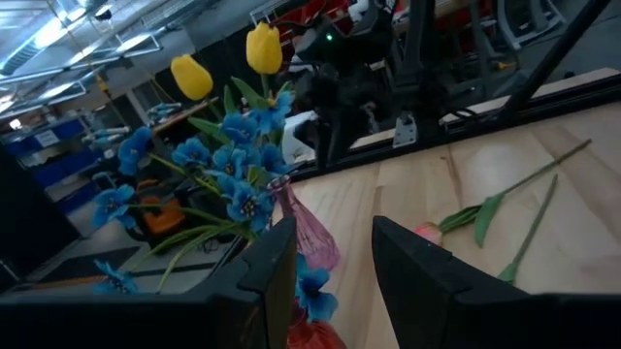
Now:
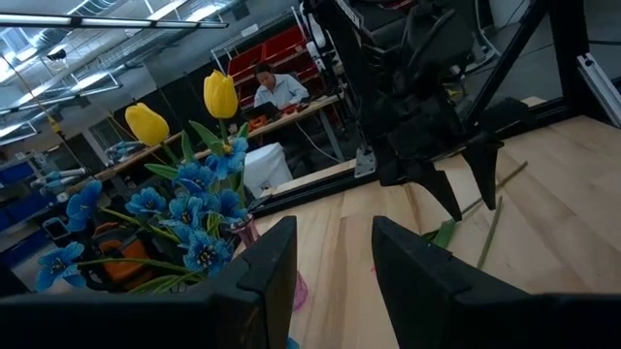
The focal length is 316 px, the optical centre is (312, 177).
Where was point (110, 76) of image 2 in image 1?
[152, 37]
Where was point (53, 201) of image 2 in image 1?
[101, 156]
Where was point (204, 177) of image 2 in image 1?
[249, 128]
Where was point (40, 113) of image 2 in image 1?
[89, 73]
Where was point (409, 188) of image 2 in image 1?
[451, 161]
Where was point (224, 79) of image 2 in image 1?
[270, 31]
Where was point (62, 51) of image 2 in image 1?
[108, 12]
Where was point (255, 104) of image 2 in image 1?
[291, 70]
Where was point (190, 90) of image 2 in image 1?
[227, 55]
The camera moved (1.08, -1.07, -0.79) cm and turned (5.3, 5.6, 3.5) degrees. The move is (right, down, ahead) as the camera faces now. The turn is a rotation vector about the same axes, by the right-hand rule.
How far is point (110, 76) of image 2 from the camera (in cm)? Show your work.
Same point in image 1: (152, 37)
Lens distortion: small
Corrected for the turn = (152, 37) rotated by (-5.3, -5.6, -3.5) degrees = (110, 75)
Disparity in y = 75 - 76 = -1 px, too small to triangulate
Depth by eye ≈ 462.6 cm
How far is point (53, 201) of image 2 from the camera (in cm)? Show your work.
Same point in image 1: (101, 156)
Lens distortion: small
Corrected for the turn = (101, 156) rotated by (-5.3, -5.6, -3.5) degrees = (53, 200)
Disparity in y = 200 - 201 = -1 px, too small to triangulate
Depth by eye ≈ 321.2 cm
